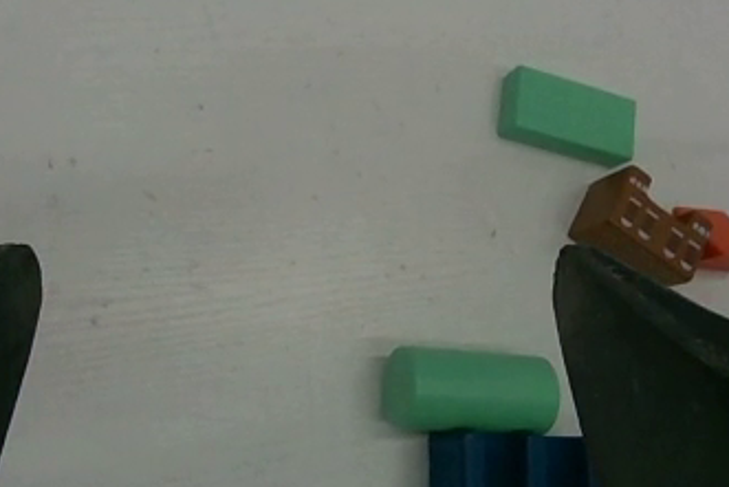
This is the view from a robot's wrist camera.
Taken left-right from the claw, the dark blue notched wooden block at (x=494, y=479) is located 6.4 centimeters right.
Measured along the approach axis, the fingertips are short of the dark blue notched wooden block at (x=494, y=479) by 3.6 centimeters.
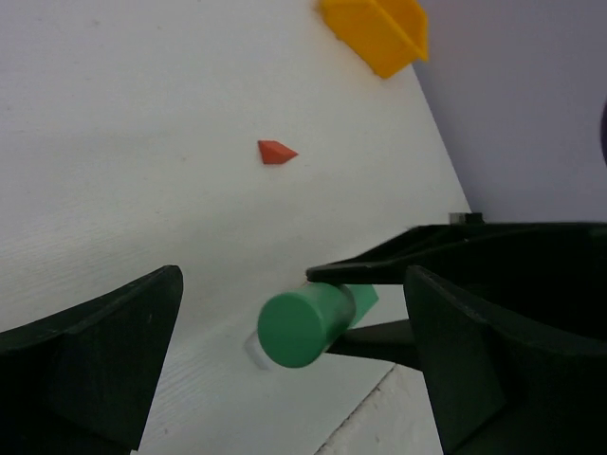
Taken left-right from the claw, the red wedge is located 2.6 centimeters left.
Measured along the approach axis, the fingertips are short of the red wedge by 25.1 centimeters.
